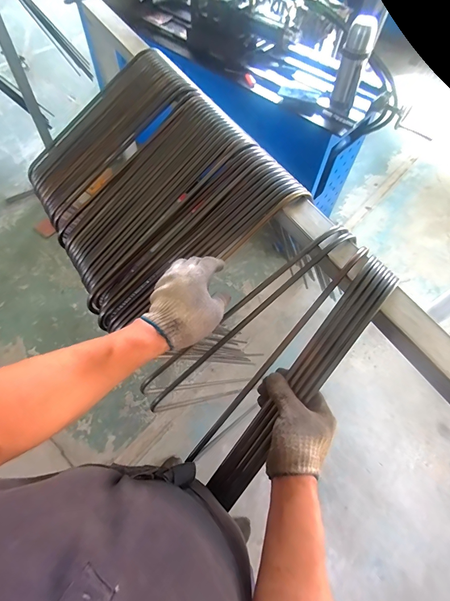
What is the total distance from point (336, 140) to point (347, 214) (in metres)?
0.94

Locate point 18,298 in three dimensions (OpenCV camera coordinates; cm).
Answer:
(-111.6, -1.2, 170.1)

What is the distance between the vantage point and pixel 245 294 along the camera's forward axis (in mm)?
1863

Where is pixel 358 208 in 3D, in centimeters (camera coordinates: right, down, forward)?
(90.6, -62.3, 214.3)

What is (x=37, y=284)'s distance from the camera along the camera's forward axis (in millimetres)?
1762

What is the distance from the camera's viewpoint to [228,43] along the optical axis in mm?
1328

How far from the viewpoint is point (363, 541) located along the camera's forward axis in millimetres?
1293

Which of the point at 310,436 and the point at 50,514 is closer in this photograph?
the point at 50,514

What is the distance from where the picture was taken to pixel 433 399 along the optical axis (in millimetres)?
1604

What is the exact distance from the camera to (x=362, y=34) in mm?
1047

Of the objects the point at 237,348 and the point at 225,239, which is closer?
the point at 225,239

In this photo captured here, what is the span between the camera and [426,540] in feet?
4.56

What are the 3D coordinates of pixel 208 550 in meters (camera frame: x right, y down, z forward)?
(-0.016, 0.248, 0.316)

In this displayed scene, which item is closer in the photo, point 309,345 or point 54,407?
point 54,407

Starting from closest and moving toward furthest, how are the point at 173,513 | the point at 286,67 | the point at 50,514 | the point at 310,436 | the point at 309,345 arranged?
the point at 50,514 → the point at 173,513 → the point at 310,436 → the point at 309,345 → the point at 286,67

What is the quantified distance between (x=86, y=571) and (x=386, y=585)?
1620 millimetres

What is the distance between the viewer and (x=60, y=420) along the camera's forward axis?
37.1 cm

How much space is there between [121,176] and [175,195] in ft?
0.48

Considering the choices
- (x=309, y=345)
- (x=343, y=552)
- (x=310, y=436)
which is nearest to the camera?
(x=310, y=436)

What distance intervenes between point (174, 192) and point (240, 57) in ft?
3.66

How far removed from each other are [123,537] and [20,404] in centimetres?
18.2

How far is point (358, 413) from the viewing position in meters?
1.64

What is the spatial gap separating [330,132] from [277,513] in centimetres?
132.1
